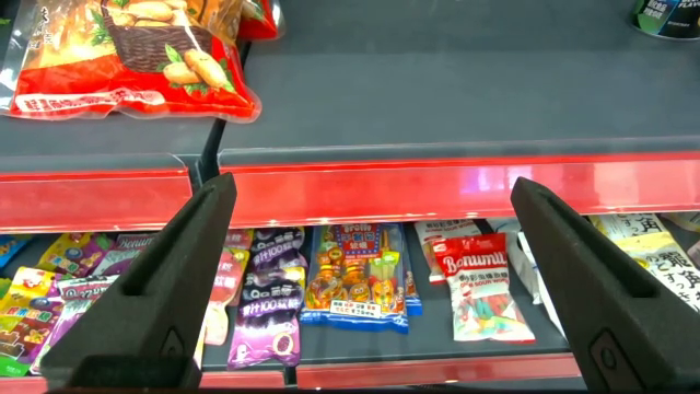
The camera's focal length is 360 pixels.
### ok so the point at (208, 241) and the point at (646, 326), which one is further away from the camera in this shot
point at (208, 241)

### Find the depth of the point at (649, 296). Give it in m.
0.077

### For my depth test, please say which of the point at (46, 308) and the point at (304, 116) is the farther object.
point at (46, 308)

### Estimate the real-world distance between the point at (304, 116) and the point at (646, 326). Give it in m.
0.219

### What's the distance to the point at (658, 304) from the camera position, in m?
0.073

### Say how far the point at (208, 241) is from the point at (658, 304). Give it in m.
0.107

